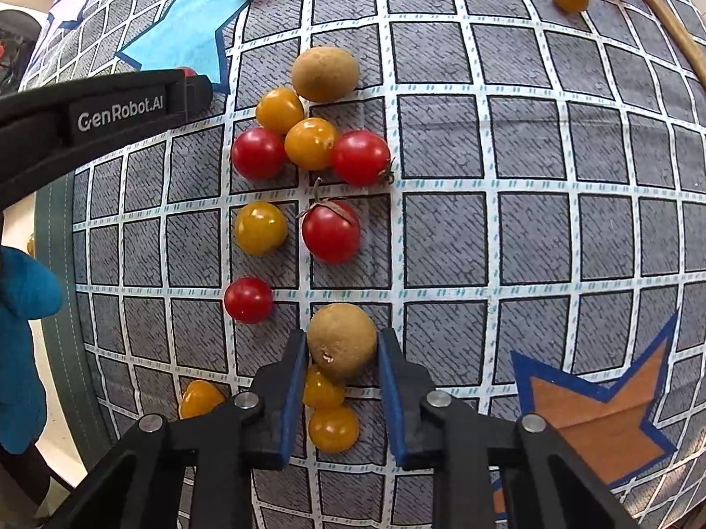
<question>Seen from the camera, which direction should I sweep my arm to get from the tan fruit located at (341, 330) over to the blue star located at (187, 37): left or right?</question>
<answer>Left</answer>
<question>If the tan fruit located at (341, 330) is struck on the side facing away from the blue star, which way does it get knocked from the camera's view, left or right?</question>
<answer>Left</answer>
